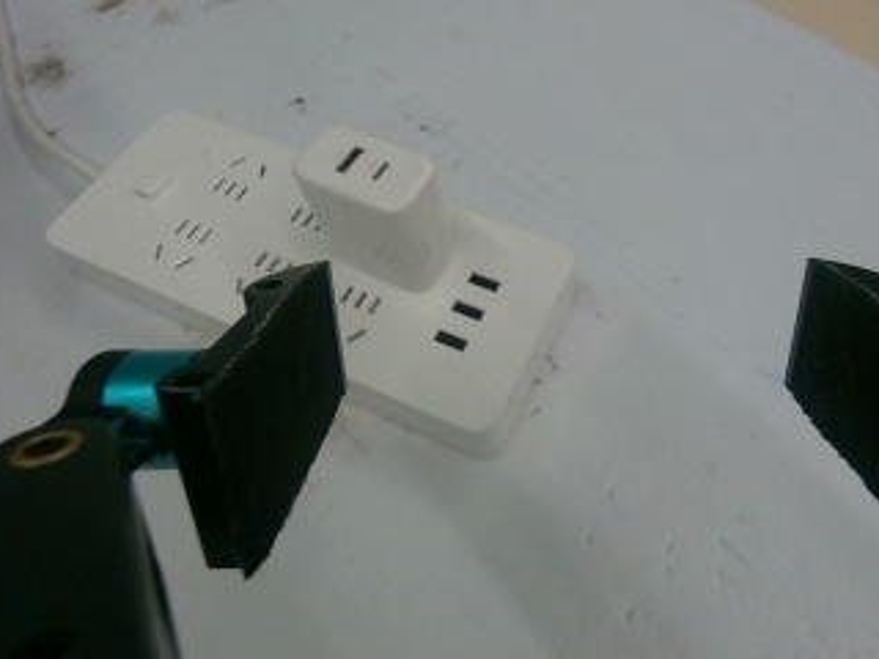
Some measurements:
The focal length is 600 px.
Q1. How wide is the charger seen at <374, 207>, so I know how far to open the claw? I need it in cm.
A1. 6.0

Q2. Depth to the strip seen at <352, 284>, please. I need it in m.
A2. 0.236

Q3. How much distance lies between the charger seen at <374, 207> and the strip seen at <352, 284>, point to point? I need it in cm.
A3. 5.1

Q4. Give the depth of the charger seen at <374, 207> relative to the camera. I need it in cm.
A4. 19.4

